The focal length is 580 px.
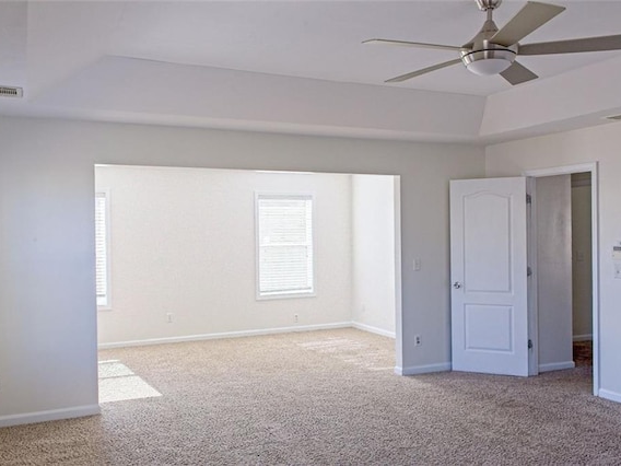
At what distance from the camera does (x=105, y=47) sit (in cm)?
370

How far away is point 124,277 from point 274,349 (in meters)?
2.24

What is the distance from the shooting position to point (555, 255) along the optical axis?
6298 mm

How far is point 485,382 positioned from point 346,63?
337cm

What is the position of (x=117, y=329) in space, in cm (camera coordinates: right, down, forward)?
(-256, 129, 762)

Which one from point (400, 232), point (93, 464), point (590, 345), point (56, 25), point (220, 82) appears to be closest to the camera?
point (56, 25)

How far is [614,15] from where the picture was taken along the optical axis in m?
3.34

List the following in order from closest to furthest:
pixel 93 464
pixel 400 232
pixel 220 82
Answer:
1. pixel 93 464
2. pixel 220 82
3. pixel 400 232

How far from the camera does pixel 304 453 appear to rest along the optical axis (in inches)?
152

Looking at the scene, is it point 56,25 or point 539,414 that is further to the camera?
point 539,414

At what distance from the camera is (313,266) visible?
882cm

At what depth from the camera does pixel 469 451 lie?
387cm

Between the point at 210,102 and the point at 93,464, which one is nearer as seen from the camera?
the point at 93,464

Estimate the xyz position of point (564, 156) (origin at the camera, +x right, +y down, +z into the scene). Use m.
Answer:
(2.40, -0.72, 5.50)

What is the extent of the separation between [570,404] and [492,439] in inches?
49.2

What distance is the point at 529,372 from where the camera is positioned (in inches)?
233

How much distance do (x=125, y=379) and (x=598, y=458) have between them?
171 inches

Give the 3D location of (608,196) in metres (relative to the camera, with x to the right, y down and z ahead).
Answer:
(2.59, -0.32, 5.07)

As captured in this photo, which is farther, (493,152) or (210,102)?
(493,152)

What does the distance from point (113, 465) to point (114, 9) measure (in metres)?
2.74

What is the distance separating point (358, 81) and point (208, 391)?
10.3ft

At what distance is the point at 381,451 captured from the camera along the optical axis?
3.87 m

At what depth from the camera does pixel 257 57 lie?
4.01m
